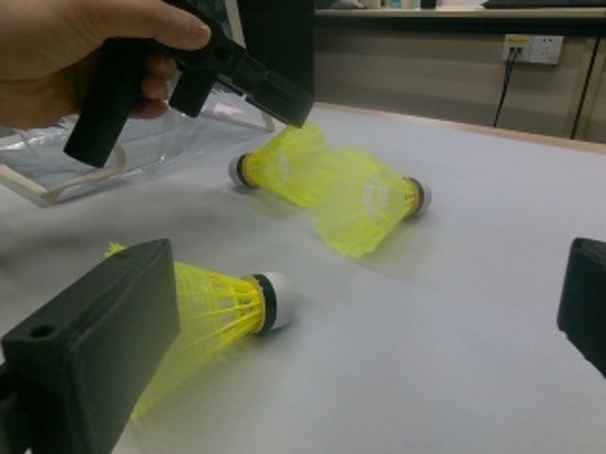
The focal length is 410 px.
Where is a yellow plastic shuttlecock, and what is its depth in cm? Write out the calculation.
Location: (368, 197)
Edge pixels: (339, 249), (384, 165)
Apparent size = sqrt((384 - 339)^2 + (249 - 165)^2) = 95 px
Actual size: about 5.9 cm
Distance = focal length * actual size / apparent size = 410 * 5.9 / 95 = 25.5 cm
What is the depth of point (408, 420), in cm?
15.3
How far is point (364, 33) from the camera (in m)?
1.582
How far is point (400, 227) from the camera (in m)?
0.276
